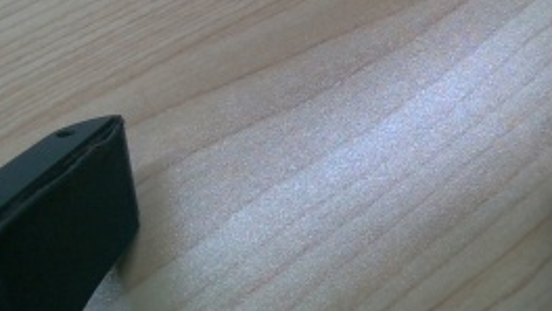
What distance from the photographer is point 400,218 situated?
9.5 centimetres

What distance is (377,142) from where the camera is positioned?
10.2cm

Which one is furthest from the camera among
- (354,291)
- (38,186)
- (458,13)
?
(458,13)

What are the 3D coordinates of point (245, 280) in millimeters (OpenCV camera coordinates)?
(-6, 25, 94)

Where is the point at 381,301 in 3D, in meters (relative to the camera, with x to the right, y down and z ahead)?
(0.021, 0.029, 0.090)

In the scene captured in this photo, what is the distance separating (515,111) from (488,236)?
0.03 m

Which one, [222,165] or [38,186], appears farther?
[222,165]

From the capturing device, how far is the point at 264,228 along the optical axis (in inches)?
3.84

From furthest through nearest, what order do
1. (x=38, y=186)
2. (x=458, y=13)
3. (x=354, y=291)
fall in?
(x=458, y=13) > (x=354, y=291) > (x=38, y=186)

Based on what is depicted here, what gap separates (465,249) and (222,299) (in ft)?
0.17

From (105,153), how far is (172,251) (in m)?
0.03

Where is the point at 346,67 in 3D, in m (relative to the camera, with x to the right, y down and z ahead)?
(0.017, -0.022, 0.109)

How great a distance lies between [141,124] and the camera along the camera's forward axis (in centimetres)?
10.9

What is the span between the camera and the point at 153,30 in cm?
11.8

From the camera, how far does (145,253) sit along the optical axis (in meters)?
0.10

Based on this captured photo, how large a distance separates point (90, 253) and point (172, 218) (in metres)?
0.03

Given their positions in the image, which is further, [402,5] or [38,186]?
[402,5]

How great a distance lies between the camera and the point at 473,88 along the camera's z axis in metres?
0.10

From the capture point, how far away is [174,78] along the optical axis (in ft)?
0.37

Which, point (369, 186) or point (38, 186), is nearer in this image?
point (38, 186)

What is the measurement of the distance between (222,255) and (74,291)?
0.03 m

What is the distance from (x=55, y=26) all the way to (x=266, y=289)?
0.09 metres

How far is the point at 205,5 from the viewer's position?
0.12m
